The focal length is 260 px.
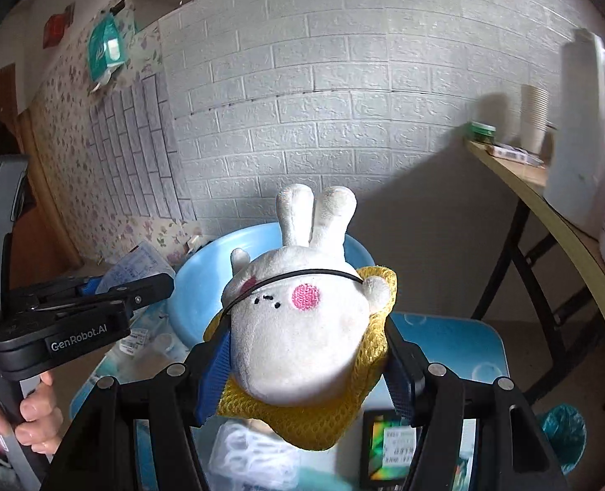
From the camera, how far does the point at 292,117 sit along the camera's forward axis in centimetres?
61.4

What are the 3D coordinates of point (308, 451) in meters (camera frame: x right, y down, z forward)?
(0.006, 0.202, 0.190)

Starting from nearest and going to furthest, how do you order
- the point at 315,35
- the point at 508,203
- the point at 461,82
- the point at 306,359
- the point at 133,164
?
the point at 306,359 → the point at 461,82 → the point at 315,35 → the point at 508,203 → the point at 133,164

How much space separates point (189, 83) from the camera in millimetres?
612

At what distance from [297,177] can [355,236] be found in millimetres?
245

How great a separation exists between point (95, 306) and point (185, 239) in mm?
991

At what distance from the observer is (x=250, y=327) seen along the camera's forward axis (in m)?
0.096

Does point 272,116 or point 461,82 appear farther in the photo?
point 272,116

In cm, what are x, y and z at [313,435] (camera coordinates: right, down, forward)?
(0.4, 7.5, 8.0)

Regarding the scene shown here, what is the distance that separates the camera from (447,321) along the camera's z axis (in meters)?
0.311

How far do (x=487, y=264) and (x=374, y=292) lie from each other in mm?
787

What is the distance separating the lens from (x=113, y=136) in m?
0.794

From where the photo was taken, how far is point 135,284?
132 millimetres

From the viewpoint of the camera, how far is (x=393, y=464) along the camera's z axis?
0.152 meters

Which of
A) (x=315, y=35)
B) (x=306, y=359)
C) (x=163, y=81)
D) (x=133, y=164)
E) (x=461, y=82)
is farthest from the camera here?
(x=133, y=164)

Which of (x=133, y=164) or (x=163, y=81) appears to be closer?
(x=163, y=81)

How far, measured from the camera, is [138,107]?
0.694 m

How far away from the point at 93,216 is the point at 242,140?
1.189m

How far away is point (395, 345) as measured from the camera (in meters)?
0.087

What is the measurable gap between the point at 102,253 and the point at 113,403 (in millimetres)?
1854

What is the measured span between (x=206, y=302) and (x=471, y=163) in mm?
670

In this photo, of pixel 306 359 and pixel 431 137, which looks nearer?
pixel 306 359

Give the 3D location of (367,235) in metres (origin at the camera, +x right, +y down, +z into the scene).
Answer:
(0.193, -0.031, 0.744)
